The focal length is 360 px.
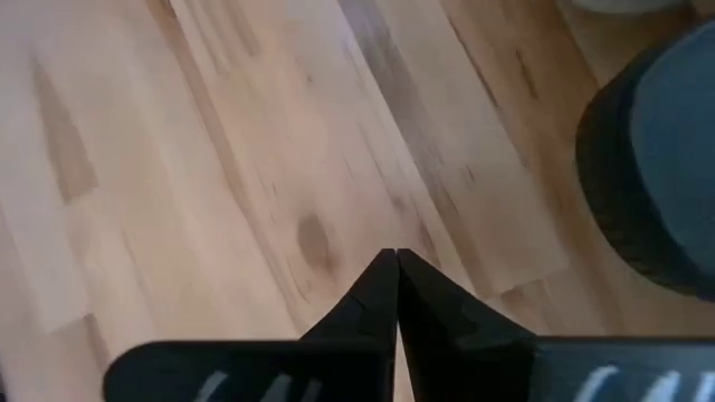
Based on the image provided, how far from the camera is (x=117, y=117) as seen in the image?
0.727 ft

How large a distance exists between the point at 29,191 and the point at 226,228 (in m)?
0.152

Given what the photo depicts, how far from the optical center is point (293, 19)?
193mm

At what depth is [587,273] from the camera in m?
0.159

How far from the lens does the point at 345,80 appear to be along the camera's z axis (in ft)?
0.609

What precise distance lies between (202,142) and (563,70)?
18.8 centimetres

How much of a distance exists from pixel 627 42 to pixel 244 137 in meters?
0.188

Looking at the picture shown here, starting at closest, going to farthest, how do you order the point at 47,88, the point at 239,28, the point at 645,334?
the point at 645,334
the point at 239,28
the point at 47,88

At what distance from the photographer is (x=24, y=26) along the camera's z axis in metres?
0.240

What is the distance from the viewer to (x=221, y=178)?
0.204 meters

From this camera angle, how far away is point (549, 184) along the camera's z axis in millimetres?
163

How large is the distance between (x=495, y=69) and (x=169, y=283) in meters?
0.212

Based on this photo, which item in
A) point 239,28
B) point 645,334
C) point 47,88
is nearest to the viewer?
point 645,334

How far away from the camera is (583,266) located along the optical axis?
0.159 metres

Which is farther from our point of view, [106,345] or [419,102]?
[106,345]

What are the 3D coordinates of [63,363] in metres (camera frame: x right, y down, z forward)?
(-0.195, 0.105, 0.233)

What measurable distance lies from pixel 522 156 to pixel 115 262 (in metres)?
0.240

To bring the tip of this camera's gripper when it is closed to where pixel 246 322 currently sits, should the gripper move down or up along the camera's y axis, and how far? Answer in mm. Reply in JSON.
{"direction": "down", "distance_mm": 48}

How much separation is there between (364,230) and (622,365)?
15.0 centimetres

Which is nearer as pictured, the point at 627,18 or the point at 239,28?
the point at 627,18

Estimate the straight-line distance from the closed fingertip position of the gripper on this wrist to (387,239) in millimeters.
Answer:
72

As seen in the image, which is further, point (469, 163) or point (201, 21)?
point (201, 21)

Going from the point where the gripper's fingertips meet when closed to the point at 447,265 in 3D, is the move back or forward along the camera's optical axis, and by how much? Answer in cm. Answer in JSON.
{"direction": "forward", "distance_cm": 6.5}

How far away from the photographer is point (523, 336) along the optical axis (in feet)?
0.195

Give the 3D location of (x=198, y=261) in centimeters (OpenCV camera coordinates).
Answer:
(-9.5, 3.5, 20.8)

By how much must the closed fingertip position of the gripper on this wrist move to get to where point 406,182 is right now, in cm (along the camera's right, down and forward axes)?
(1.0, -2.8, 6.9)

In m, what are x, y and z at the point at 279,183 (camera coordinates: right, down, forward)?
(-0.045, -0.010, 0.195)
